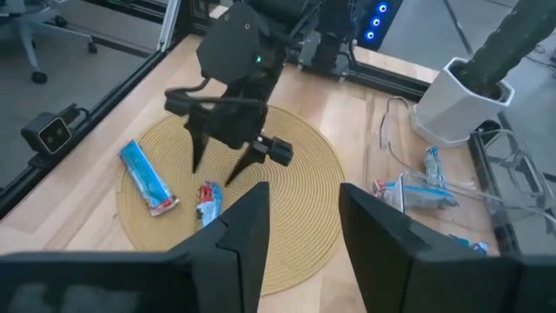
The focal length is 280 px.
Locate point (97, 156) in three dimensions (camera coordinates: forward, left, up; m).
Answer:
(0.439, 0.282, -0.002)

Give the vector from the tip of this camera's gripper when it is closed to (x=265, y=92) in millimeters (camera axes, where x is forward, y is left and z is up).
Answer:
(248, 26, 99)

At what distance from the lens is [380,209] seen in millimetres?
82

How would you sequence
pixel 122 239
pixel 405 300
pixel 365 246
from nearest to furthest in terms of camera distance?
pixel 405 300, pixel 365 246, pixel 122 239

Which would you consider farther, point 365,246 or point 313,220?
point 313,220

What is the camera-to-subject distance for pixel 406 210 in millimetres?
481

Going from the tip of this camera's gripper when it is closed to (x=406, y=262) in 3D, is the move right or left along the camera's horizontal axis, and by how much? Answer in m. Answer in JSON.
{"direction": "right", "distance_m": 0.017}

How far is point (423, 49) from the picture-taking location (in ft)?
9.292

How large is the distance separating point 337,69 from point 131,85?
1.506ft

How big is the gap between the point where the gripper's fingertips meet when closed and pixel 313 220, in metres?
0.341

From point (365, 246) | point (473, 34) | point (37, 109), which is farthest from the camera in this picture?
point (473, 34)

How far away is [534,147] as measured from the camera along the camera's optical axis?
2.168 m

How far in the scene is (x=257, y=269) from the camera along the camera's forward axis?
84 mm

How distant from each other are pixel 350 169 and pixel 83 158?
44.3cm

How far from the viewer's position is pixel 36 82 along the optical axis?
1559mm

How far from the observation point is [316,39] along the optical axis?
0.704 m

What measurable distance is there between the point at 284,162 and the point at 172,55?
17.00 inches

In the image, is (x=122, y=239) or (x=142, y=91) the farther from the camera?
(x=142, y=91)

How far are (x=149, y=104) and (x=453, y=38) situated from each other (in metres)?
3.633

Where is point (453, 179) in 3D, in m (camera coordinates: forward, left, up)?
(0.551, -0.348, -0.047)

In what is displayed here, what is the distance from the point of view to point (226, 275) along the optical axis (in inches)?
2.11

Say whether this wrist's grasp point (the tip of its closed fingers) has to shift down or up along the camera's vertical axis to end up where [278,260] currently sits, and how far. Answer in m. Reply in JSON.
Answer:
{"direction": "down", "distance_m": 0.125}

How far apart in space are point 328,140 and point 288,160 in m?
0.197

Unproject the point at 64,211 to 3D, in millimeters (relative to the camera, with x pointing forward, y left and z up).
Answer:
(376, 287, -75)

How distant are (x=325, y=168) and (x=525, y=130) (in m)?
2.658

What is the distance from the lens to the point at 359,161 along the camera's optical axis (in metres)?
0.535

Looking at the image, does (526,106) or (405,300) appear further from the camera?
(526,106)
